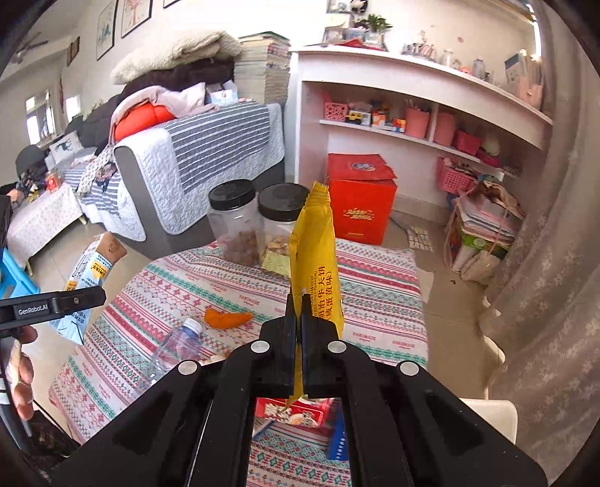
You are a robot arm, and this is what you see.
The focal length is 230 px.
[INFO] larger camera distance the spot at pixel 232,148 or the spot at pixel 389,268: spot at pixel 232,148
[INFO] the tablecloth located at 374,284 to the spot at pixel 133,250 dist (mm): 1030
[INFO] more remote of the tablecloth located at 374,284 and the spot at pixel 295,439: tablecloth located at 374,284
